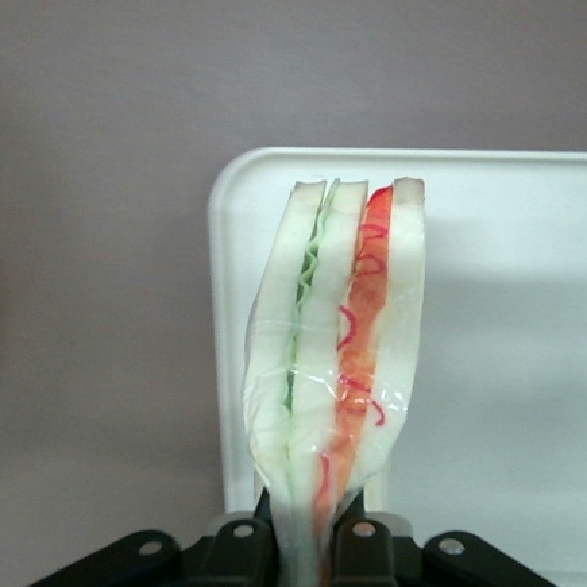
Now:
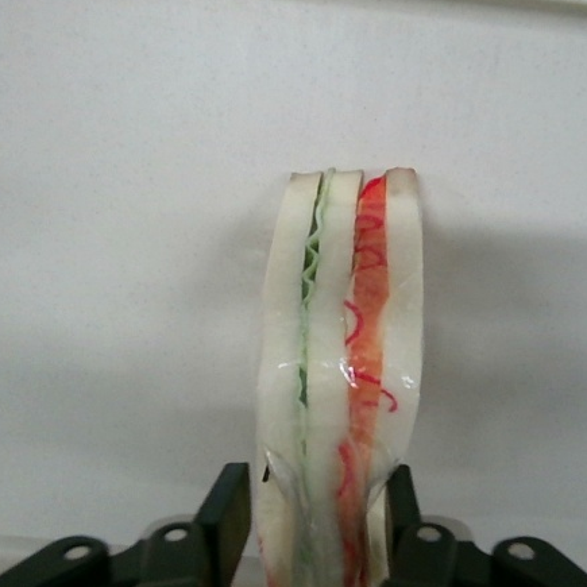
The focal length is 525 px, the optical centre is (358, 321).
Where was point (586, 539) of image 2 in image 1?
out of view
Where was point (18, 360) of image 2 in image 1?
hidden
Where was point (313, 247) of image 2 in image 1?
moved
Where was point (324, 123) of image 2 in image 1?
[549, 246]
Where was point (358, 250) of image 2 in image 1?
moved
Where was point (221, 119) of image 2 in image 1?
[478, 249]
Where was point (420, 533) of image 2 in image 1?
on the gripper
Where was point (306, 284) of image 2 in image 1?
moved
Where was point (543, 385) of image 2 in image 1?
out of view
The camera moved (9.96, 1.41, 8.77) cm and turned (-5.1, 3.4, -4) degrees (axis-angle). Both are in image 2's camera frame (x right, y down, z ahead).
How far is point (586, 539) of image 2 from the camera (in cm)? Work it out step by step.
Match in image 1: out of view, so can't triangulate
Depth by eye ~ 24.7 cm
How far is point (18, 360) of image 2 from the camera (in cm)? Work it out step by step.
Match in image 1: hidden, so can't triangulate
Depth by eye ~ 22.0 cm
